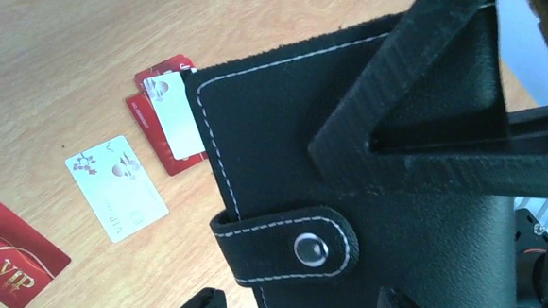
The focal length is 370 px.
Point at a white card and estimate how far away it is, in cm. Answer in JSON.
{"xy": [114, 182], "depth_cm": 33.3}
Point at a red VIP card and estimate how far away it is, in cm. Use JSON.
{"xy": [179, 62], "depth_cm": 37.4}
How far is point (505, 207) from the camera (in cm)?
8.5
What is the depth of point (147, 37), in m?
0.370
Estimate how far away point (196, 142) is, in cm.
35.9
